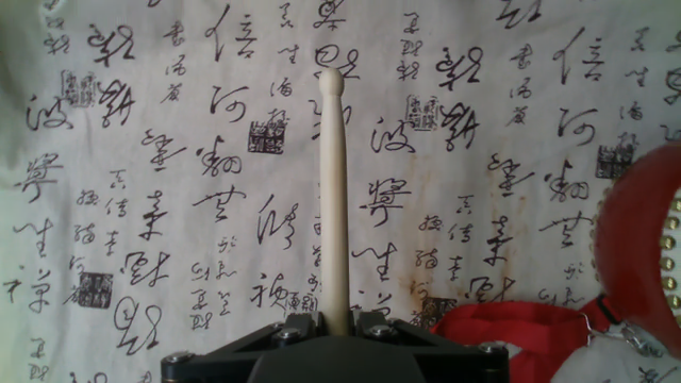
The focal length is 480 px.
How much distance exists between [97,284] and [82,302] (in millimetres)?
20

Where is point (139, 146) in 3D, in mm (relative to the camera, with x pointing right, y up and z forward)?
(-180, 36, 426)

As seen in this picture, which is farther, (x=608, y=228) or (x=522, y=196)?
(x=522, y=196)

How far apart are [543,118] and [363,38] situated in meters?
0.172

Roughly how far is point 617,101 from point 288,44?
0.291 metres

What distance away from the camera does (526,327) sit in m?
0.401

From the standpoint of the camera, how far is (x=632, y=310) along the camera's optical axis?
35.5 cm

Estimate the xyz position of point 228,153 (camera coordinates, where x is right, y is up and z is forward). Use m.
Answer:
(-0.102, 0.029, 0.423)

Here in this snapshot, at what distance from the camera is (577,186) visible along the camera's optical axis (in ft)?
1.382

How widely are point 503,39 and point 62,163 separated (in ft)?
1.319

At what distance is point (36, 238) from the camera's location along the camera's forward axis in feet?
1.400

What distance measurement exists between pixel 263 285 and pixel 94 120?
210 millimetres

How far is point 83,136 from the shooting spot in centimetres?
42.8

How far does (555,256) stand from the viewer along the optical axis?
42.1cm

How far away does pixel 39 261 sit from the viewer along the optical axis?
0.427 meters

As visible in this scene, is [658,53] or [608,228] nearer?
[608,228]

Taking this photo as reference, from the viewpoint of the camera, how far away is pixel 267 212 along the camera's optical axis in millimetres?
425

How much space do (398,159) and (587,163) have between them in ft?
0.539

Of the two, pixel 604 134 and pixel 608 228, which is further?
pixel 604 134

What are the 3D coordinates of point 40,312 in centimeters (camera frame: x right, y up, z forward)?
(-26.7, -11.1, 42.6)

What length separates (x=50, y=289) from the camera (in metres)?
0.426
